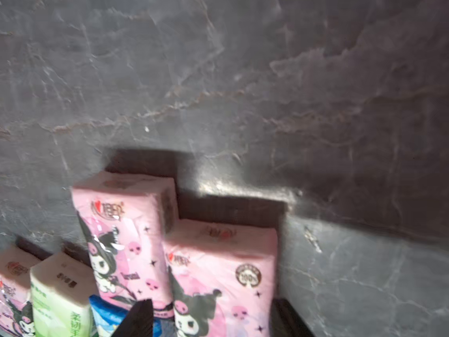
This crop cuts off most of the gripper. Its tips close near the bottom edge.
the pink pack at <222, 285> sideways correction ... right: 0.006m
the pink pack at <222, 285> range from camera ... 0.120m
